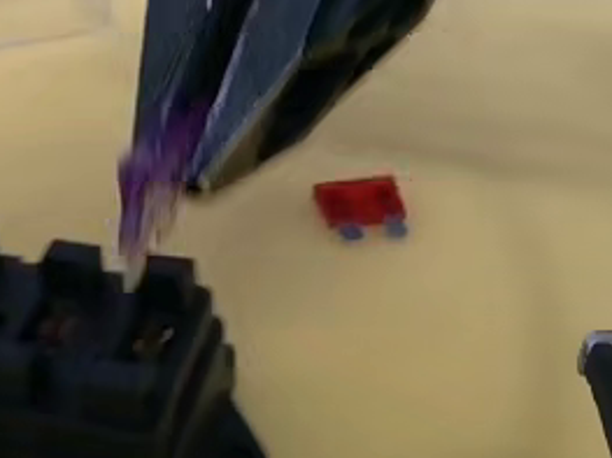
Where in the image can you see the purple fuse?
(145, 194)

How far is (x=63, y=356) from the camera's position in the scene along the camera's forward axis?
13.5cm

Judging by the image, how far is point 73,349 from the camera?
0.452ft

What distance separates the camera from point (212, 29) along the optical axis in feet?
0.346

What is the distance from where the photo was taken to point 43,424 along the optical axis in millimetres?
128

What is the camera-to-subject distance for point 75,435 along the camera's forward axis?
128 millimetres

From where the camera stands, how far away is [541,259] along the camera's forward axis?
0.216 metres

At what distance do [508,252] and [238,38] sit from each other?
4.91 inches

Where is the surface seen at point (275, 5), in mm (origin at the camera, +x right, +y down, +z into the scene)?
(-4, -25, 103)

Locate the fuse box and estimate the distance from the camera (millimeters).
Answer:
(19, 410), 128 millimeters

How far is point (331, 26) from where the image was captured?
103 mm

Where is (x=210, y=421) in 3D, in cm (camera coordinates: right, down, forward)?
(-1.6, 3.2, 14.9)

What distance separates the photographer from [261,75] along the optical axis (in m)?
0.104
